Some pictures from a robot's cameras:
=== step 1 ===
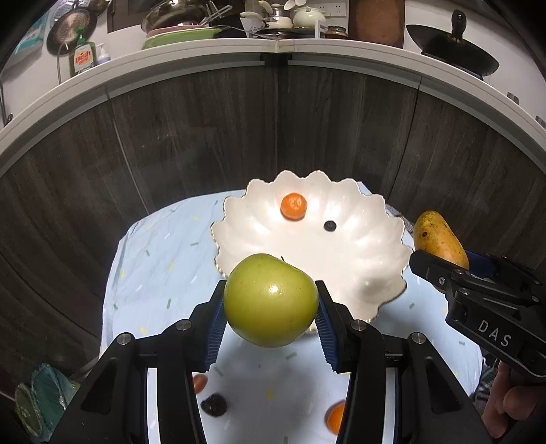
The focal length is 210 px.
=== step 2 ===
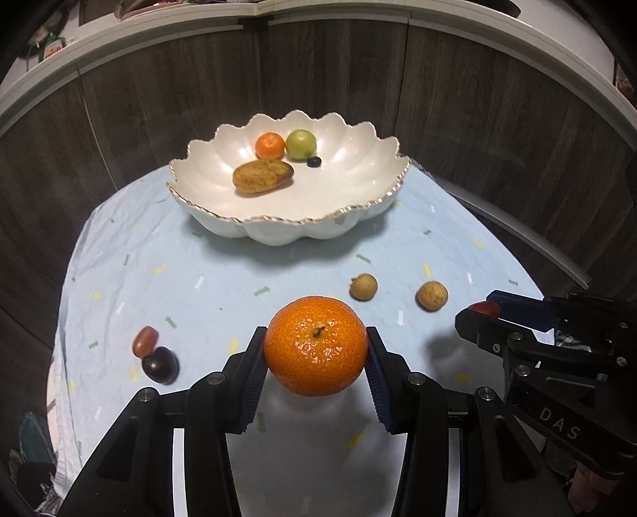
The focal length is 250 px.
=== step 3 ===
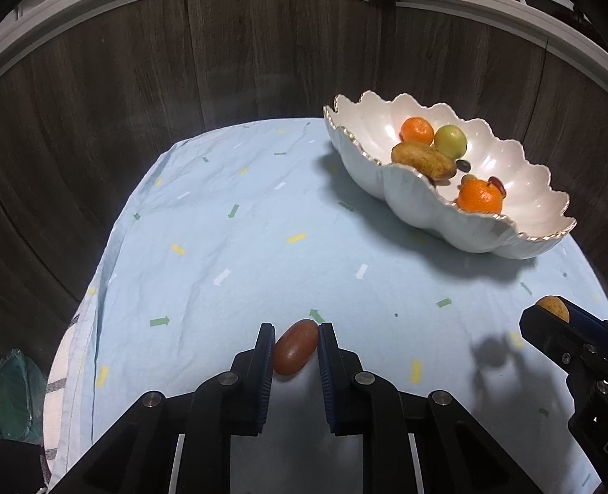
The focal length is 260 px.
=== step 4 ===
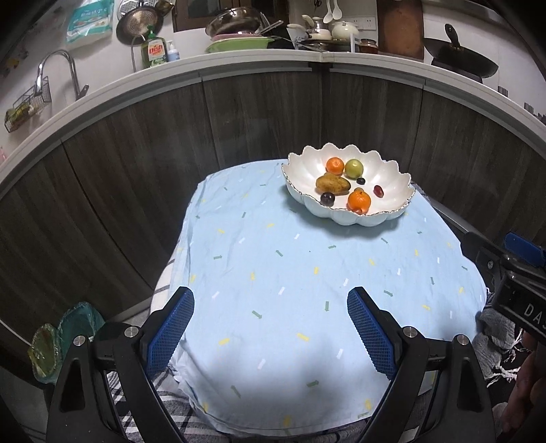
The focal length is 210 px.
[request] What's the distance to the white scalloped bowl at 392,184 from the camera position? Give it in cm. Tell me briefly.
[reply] Roughly 42.0 centimetres from the viewpoint.
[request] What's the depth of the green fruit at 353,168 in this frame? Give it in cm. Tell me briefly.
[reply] That's 45.8 centimetres.
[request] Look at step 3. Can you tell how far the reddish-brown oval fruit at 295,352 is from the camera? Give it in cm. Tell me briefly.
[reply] I'd say 10.7 centimetres.
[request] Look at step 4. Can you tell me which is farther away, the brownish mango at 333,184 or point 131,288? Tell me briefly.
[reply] Point 131,288, by depth.
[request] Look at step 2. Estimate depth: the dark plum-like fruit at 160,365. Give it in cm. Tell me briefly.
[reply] Somewhere near 14.7 centimetres.
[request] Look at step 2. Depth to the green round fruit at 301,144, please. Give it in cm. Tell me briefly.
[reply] Roughly 32.3 centimetres from the viewpoint.
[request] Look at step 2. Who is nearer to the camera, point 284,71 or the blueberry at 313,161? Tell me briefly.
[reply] The blueberry at 313,161, I think.
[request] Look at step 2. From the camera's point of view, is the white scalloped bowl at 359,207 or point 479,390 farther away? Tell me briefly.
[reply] The white scalloped bowl at 359,207 is the farther one.
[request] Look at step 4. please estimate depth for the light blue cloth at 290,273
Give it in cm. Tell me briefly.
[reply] It's 31.4 centimetres away.
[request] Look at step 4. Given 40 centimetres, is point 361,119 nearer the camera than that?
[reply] no
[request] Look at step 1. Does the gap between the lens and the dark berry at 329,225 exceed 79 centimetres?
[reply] no
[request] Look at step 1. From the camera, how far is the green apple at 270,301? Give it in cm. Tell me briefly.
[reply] Close to 8.0 centimetres.
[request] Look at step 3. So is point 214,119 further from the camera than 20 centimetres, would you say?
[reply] yes
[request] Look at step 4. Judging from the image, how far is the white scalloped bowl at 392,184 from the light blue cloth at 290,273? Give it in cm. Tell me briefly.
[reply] roughly 32.5 centimetres
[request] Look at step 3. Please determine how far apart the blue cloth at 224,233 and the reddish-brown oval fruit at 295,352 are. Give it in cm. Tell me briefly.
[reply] Close to 12.1 centimetres.
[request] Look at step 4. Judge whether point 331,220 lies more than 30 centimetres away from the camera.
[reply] yes
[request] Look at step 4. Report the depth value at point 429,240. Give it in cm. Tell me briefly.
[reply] Close to 32.5 centimetres.
